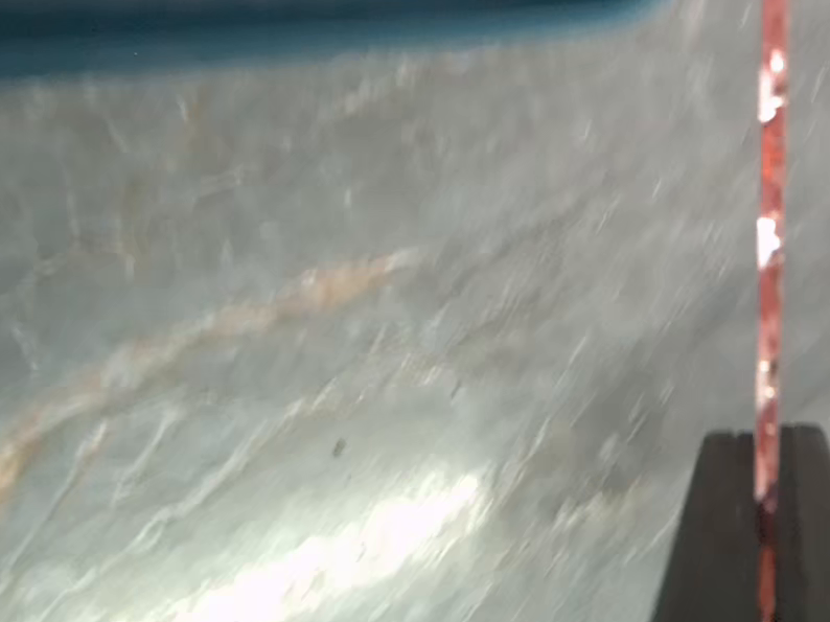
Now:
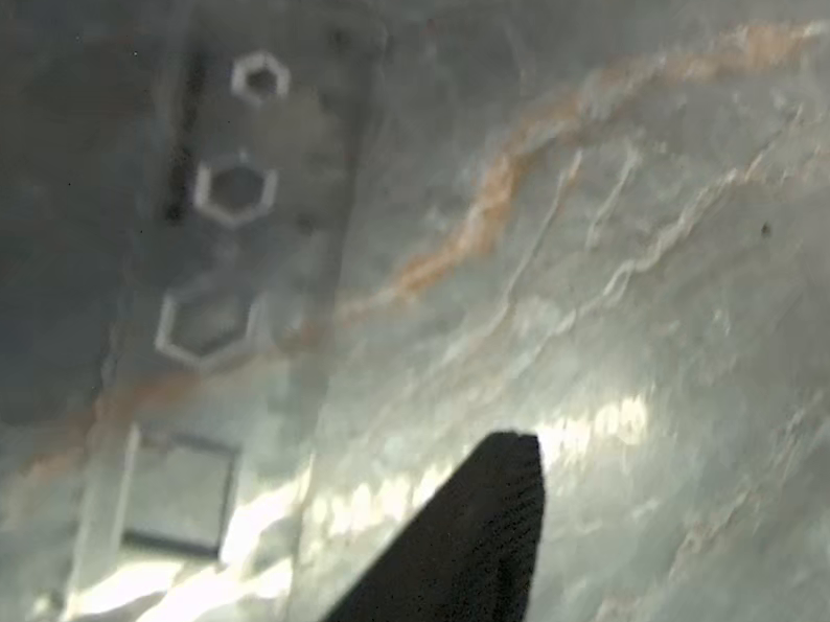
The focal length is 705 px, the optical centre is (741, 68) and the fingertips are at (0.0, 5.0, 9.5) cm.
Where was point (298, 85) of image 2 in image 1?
out of view
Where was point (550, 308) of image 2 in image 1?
[64, 571]
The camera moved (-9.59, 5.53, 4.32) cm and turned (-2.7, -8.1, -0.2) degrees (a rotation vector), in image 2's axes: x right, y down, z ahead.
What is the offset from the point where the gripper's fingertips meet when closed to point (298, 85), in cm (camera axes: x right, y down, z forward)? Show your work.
Same point in image 1: out of view, so can't triangulate
Depth by eye ≈ 12.3 cm
Right of the camera = (x - centre x) * depth / focal length = (298 - 741) * 12.3 / 705 = -7.7 cm
Down from the camera = (y - centre y) * depth / focal length = (85 - 68) * 12.3 / 705 = 0.3 cm
Offset = (right, down, depth) - fingertips = (-7.7, 0.3, 12.3) - (0.0, 5.0, 9.5) = (-7.7, -4.7, 2.8) cm
Would the fingertips close on that exact spot? no
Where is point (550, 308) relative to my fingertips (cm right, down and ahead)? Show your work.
Same point in image 1: (64, 571)
Lens distortion: small
Corrected for the turn = (64, 571) rotated by (2.7, 8.1, 0.2) degrees = (248, 470)
Parallax in x = 248 - 550 = -302 px
Pixels from centre = 248 - 741 = -493 px
Depth = (focal length * move right - pixels from centre * move ahead) / parallax = (705 * (-9.59) - (-493) * 4.32) / (-302) = (-6760.95 - (-2129.76)) / (-302) = -4631.19 / (-302) = 15.3 cm
Right of the camera ≈ -4.1 cm
Down from the camera ≈ 4.9 cm
Offset = (right, down, depth) - fingertips = (-4.1, 4.9, 15.3) - (0.0, 5.0, 9.5) = (-4.1, -0.1, 5.8) cm
Would the fingertips close on that exact spot? no
